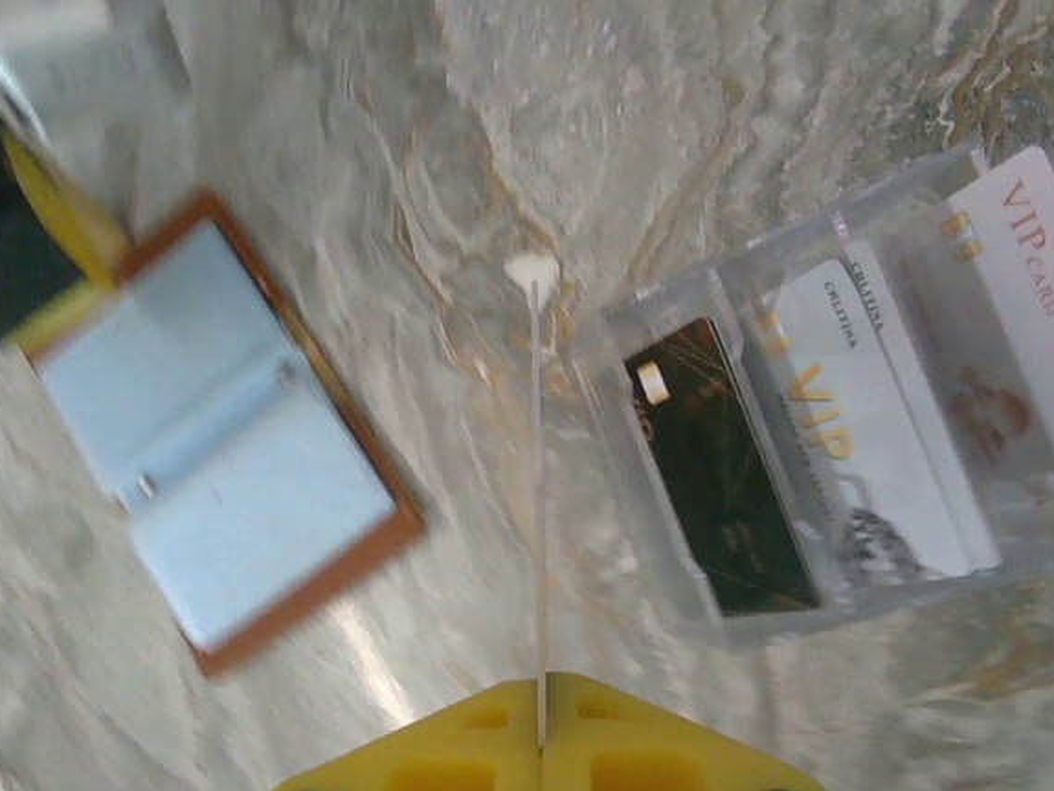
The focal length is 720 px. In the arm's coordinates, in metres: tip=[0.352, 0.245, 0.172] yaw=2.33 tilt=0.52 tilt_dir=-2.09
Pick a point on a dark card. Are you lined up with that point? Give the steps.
Dark card: at (687, 404)
Where the gripper would land: (614, 566)
Error right in the picture ≈ 0.025 m
Error up in the picture ≈ 0.051 m
Picture right, in the arm's axes = (cos(yaw), sin(yaw)) = (cos(2.33), sin(2.33)) = (-0.688, 0.725)
Picture up, in the arm's axes = (-sin(yaw), cos(yaw)) = (-0.725, -0.688)
Move = error right × picture right + error up × picture up = 0.025 × (-0.688, 0.725) + 0.051 × (-0.725, -0.688) = (-0.054, -0.017) m
Target = tip + move = (0.352, 0.245) + (-0.054, -0.017) = (0.298, 0.228) m
Distance to move = √((-0.054)² + (-0.017)²) = 0.057 m
Lined up (within 0.02 m)? 0.057 ≥ 0.02, so no
